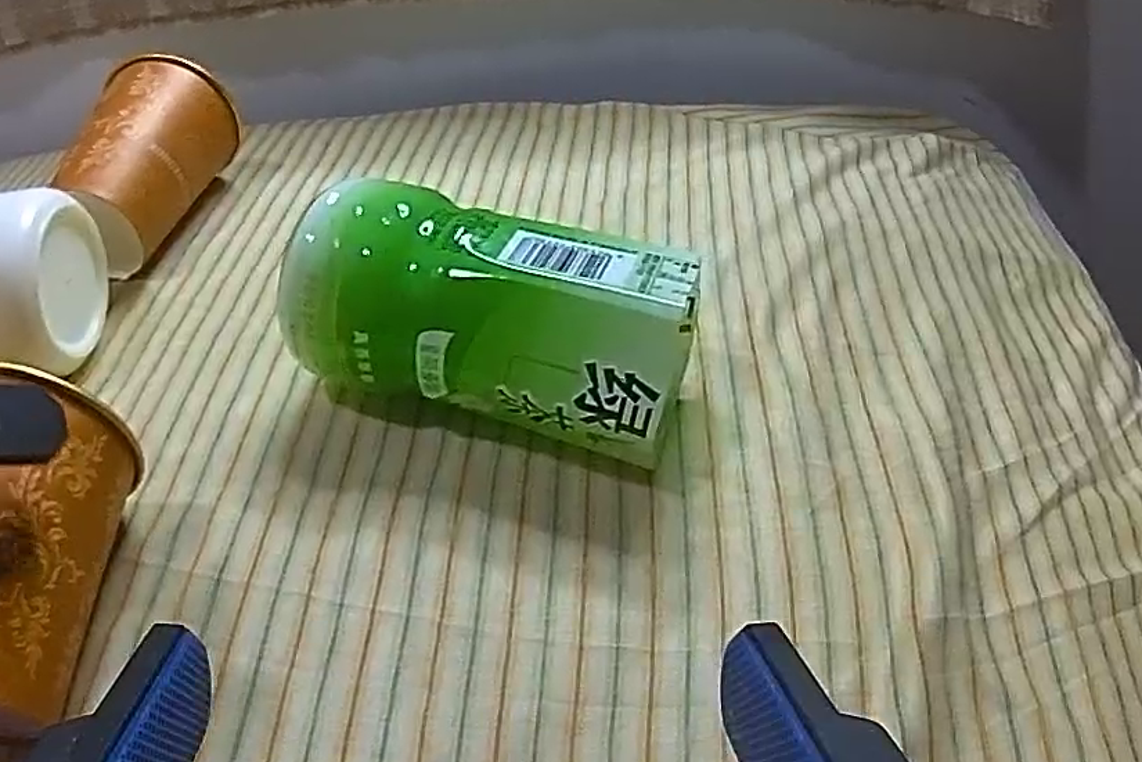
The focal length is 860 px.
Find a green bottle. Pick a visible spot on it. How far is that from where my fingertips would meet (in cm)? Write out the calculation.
Where the fingertips would meet: at (474, 646), depth ≈ 12.9 cm
Green bottle: at (492, 337), depth ≈ 22.7 cm
Ahead = object depth − fingertip depth = 22.7 − 12.9 = 9.8 cm
Right of the fingertips ≈ 0.5 cm
Down from the fingertips ≈ -5.6 cm
Total distance = √(ahead² + right² + down²) = √(9.8² + 0.5² + (-5.6)²) = 11.3 cm
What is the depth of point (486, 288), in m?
0.225
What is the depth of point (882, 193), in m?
0.327
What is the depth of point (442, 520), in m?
0.238
